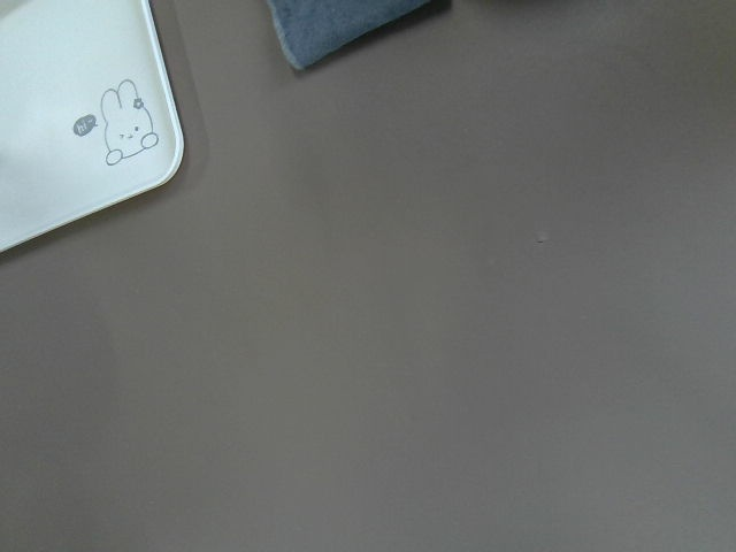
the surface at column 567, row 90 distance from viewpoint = 328mm
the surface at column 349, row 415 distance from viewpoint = 394mm
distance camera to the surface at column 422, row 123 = 361mm
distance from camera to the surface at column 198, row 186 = 430mm
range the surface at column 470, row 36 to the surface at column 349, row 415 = 276mm
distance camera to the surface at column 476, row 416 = 359mm
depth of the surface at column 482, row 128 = 347mm
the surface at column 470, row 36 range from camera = 346mm
